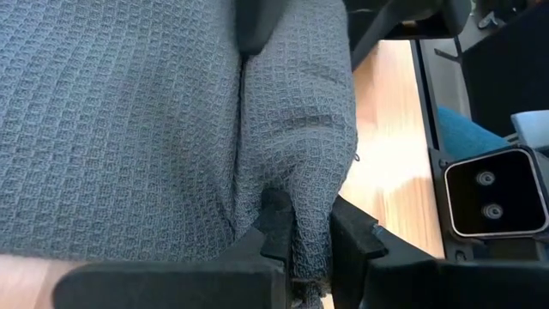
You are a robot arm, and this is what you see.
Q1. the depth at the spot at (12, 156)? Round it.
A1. Approximately 0.08 m

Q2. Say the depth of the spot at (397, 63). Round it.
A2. Approximately 0.21 m

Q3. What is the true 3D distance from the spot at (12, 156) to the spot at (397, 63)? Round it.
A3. Approximately 0.23 m

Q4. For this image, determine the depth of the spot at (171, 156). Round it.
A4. Approximately 0.10 m

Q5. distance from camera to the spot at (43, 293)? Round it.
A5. Approximately 0.09 m

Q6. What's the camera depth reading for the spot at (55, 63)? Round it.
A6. Approximately 0.10 m

